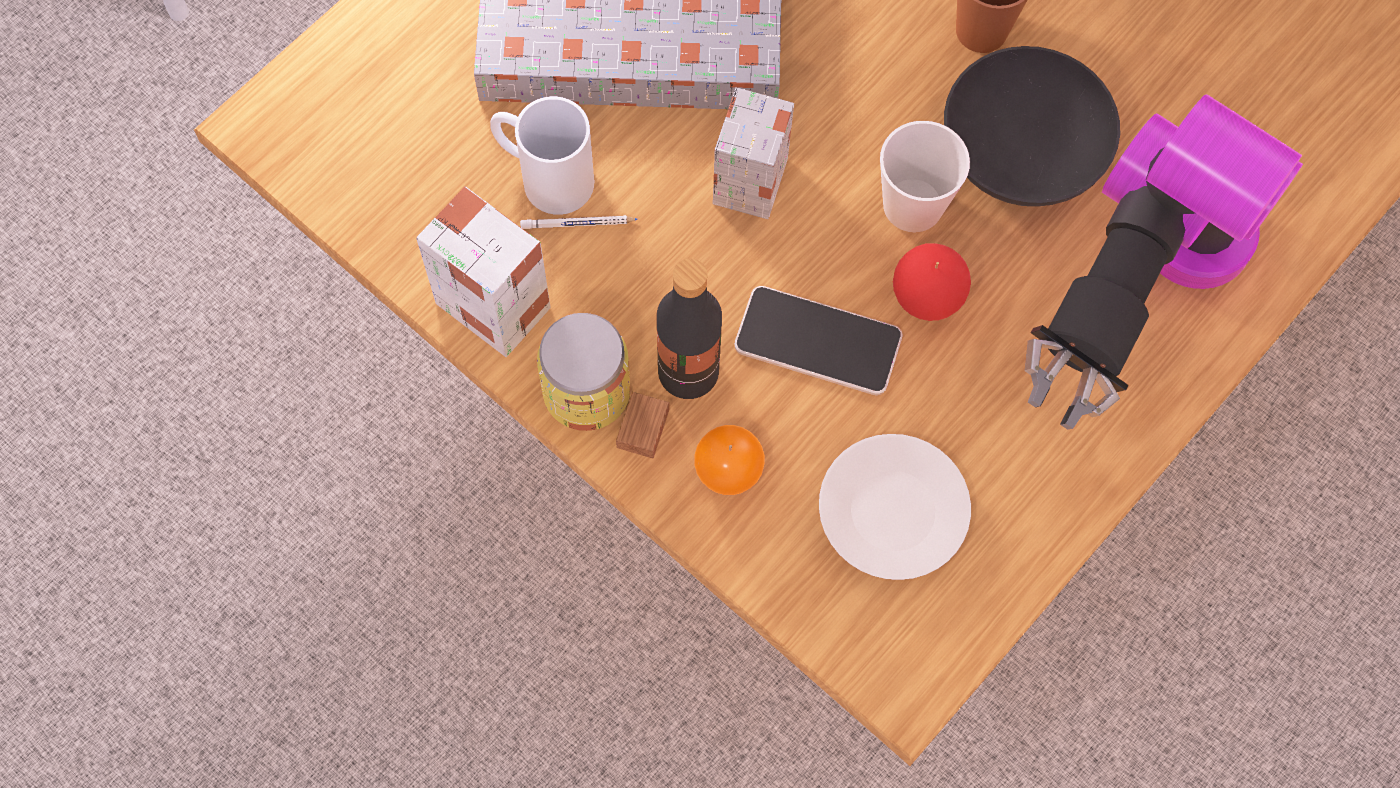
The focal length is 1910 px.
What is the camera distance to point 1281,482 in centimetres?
249.6

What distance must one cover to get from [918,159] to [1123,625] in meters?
0.80

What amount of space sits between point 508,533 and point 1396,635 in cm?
113.8

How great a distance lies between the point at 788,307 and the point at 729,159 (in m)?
0.16

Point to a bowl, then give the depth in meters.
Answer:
(1033, 125), 1.966 meters

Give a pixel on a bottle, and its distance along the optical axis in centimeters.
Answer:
[689,333], 171.8 centimeters

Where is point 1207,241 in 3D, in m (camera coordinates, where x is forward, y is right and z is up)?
(1.856, 0.493, 0.148)

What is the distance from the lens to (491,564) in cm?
244.6

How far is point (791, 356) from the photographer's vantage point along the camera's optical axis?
1869mm

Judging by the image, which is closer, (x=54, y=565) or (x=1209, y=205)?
(x=1209, y=205)

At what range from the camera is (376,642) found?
7.902 feet

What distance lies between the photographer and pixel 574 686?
2392 millimetres

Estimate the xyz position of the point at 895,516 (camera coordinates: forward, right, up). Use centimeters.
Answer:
(181.8, 18.6, -11.6)

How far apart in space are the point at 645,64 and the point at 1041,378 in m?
0.54

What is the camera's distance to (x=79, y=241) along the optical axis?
2597 mm

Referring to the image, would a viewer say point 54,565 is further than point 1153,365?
Yes

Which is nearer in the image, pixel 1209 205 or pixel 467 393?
pixel 1209 205

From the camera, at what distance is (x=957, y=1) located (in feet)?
6.41

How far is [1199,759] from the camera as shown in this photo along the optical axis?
7.772 feet
